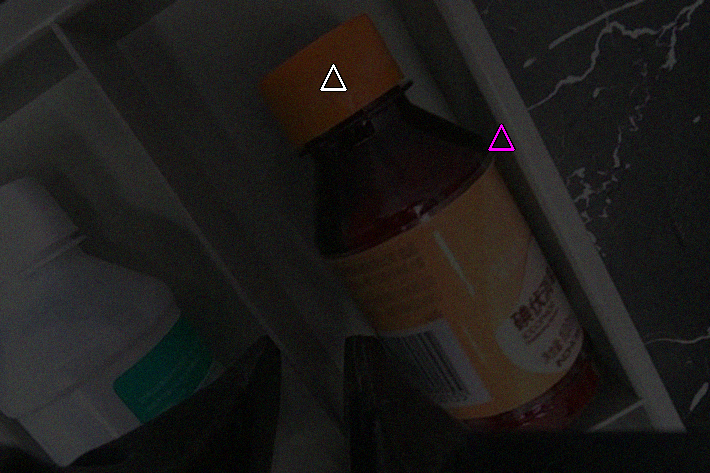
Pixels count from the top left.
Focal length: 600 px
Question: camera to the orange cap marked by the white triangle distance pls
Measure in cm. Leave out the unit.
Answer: 11.5

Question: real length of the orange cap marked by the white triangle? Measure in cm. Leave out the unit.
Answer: 2.6

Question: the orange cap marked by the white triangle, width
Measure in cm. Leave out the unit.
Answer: 1.5

